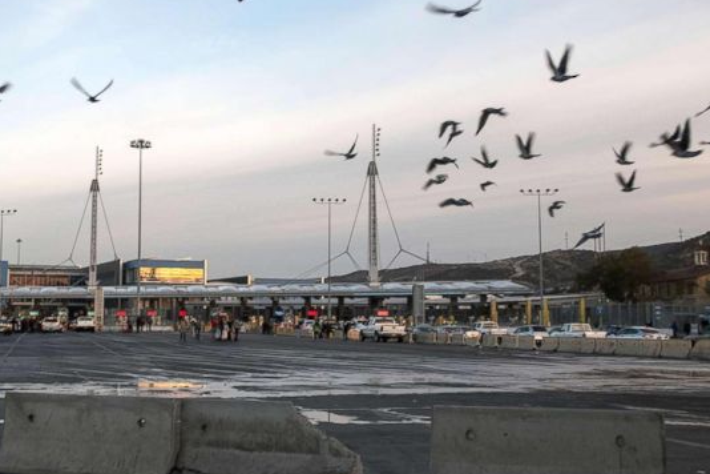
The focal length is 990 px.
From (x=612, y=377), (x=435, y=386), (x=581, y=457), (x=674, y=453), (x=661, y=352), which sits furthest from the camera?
(x=661, y=352)

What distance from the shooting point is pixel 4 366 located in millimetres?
30615

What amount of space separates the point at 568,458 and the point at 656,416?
85 cm

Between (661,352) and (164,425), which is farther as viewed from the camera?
(661,352)

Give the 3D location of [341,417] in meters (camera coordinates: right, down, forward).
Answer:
(-0.24, 2.91, 16.06)

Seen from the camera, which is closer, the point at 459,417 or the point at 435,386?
the point at 459,417

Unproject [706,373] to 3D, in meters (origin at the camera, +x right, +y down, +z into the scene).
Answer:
(11.06, 4.29, 32.02)

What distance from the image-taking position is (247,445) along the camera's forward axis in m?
9.76

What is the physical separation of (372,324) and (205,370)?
167 ft

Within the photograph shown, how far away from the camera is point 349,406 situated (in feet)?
58.9

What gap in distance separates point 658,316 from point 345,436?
64099mm

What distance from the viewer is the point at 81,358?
3664cm

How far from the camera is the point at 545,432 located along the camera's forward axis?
9.03 metres

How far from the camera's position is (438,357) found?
4321 cm

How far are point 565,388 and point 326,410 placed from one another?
8523 millimetres

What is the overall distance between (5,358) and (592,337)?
3072cm

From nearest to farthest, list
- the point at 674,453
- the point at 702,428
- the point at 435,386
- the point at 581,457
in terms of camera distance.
the point at 581,457 → the point at 674,453 → the point at 702,428 → the point at 435,386

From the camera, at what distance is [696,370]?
33830 mm

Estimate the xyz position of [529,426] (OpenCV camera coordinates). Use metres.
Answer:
(1.57, 1.71, 9.09)

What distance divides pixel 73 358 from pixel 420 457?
2741cm

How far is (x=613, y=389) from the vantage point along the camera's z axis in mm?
23406

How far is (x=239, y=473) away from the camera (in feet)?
31.9

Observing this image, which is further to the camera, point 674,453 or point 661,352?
point 661,352
